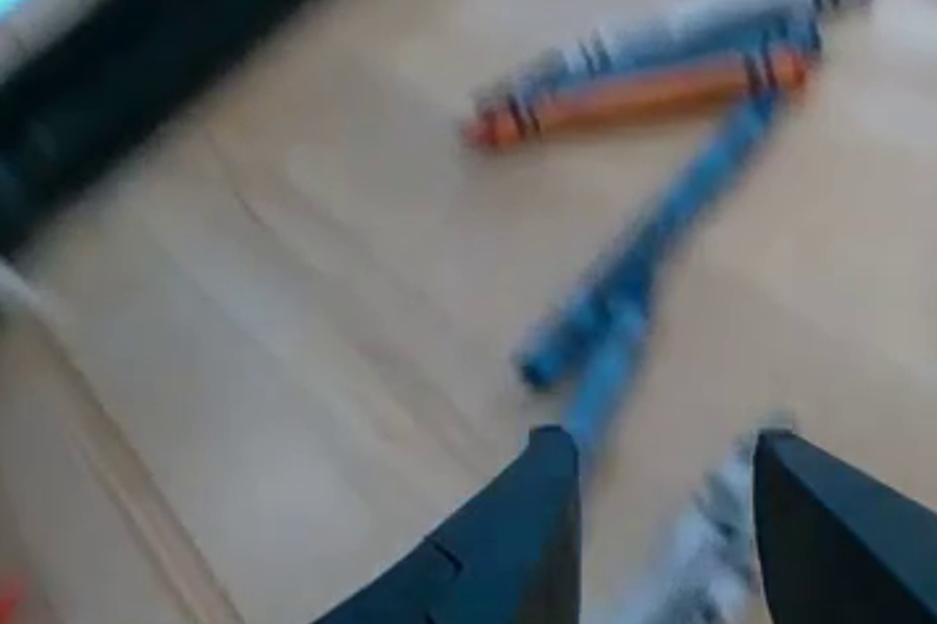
Input: Robot, how far are your fingertips from the grey crayon at 669,606?
1. 129 mm
2. 78 mm
3. 47 mm
Output: 3.
